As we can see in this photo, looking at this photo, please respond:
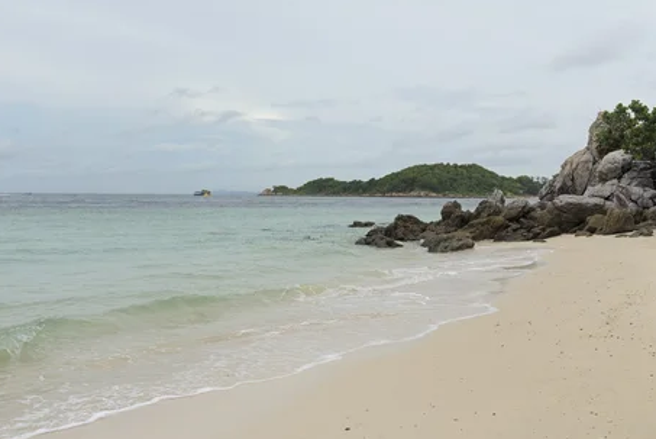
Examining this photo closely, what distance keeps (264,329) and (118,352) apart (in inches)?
104

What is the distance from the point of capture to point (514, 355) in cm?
783

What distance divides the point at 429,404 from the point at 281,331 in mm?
4905

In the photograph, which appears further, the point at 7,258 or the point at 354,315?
the point at 7,258

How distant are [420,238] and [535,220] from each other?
21.0ft

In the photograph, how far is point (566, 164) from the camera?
1891 inches

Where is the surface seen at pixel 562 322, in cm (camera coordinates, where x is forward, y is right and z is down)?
(963, 391, 171)

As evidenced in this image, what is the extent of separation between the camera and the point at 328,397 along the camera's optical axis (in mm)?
6812

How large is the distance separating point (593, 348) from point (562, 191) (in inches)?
1676

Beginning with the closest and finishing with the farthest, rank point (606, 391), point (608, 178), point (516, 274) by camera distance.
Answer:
point (606, 391)
point (516, 274)
point (608, 178)

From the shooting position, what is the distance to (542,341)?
27.8 feet

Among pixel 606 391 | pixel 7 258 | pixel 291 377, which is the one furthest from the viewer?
pixel 7 258

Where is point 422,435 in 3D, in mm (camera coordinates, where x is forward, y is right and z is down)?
(5385, 870, 1990)

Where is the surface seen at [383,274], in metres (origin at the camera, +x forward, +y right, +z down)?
(18.87, 1.78, 1.78)

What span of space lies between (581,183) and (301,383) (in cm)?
4267

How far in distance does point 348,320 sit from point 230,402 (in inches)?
189

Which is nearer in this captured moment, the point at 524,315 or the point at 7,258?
the point at 524,315

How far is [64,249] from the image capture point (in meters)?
26.1

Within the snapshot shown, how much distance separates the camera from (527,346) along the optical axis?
8.23 m

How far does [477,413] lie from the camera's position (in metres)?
5.80

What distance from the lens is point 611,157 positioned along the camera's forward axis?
39197 mm

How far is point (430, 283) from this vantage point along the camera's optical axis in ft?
53.9

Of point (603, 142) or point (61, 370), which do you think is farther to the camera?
point (603, 142)
